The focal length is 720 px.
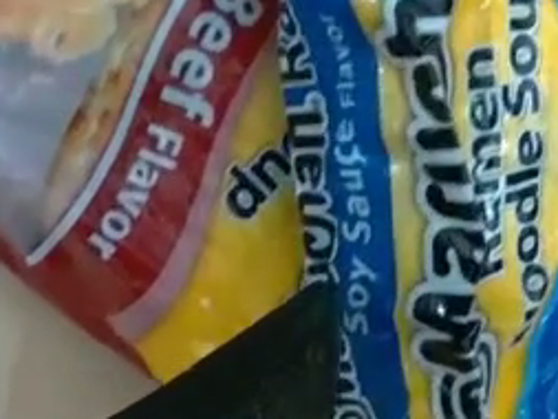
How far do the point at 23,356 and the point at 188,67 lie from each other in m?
0.066

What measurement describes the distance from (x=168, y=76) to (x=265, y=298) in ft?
0.126

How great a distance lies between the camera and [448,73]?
9.8cm

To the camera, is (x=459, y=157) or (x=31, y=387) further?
(x=31, y=387)

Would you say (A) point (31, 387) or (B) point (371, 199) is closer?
(B) point (371, 199)

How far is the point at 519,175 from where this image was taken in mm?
105

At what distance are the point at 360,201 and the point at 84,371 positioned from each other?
71mm

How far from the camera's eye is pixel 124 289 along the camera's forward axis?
117 mm

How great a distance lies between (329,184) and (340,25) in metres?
0.023

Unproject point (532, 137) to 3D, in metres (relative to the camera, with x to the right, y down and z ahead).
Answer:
(0.039, -0.011, 0.106)

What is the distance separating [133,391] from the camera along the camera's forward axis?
0.485ft

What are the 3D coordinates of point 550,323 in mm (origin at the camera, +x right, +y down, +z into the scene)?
(44, 19, 112)

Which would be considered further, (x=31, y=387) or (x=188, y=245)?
(x=31, y=387)

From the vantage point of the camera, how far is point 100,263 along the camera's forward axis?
11.6 centimetres

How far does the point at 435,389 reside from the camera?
108mm

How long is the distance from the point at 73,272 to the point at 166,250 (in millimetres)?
15

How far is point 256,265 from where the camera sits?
11.7cm

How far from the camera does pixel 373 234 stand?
10.5 cm

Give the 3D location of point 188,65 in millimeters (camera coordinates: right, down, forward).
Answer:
(-14, -23, 116)

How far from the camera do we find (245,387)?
73 mm
